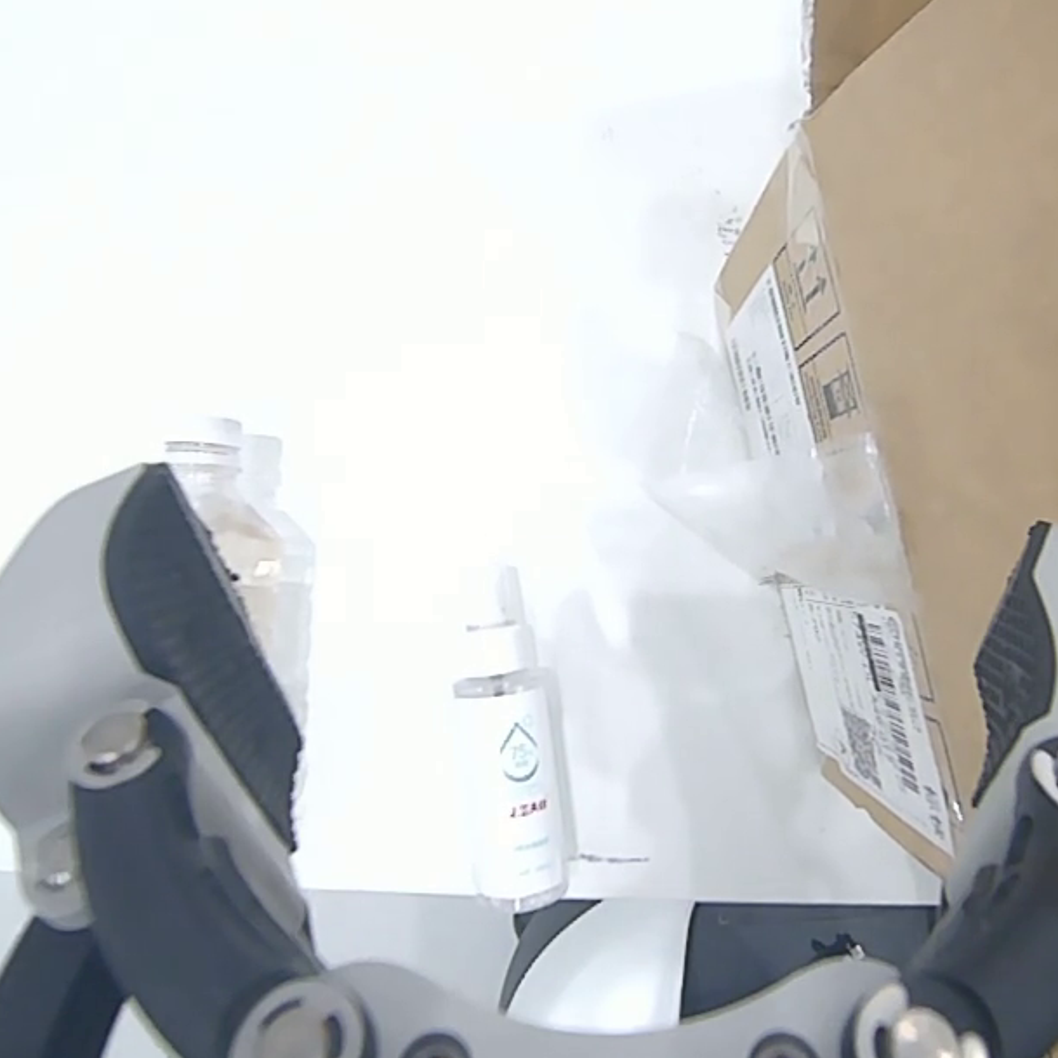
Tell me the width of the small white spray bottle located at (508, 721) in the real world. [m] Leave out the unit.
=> 0.042
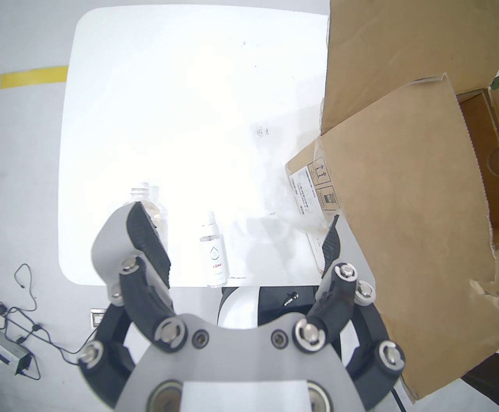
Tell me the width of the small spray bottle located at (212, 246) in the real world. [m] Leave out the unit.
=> 0.041
